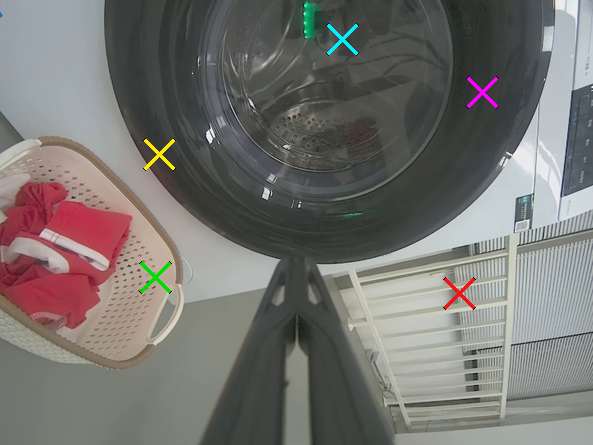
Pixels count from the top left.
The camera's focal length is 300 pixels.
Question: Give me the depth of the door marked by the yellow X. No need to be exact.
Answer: 16 inches

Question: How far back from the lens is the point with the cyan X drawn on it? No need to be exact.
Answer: 15 inches

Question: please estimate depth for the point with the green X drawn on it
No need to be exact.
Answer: 21 inches

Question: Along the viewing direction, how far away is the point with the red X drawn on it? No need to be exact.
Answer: 69 inches

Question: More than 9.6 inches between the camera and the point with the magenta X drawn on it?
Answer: yes

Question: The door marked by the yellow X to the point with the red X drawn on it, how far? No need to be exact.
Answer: 72 inches

